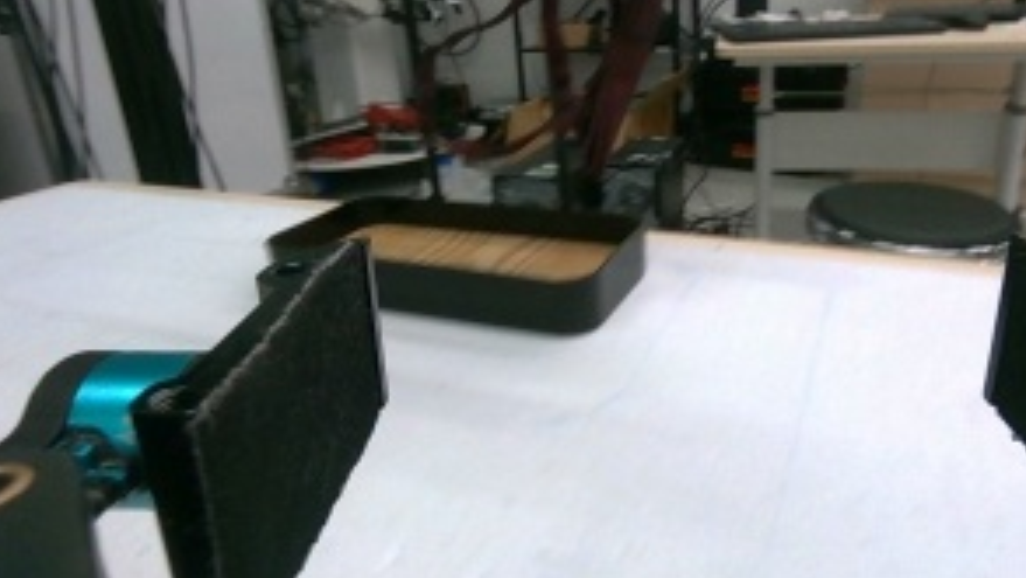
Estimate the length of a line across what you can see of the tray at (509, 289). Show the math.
Physical span ~ 20.6 cm
Edges: (266, 248), (640, 278)
Apparent span = sqrt((640 - 266)**2 + (278 - 248)**2) = 375 px
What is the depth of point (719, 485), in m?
0.259
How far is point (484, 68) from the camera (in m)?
3.597
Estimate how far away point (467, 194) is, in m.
2.786
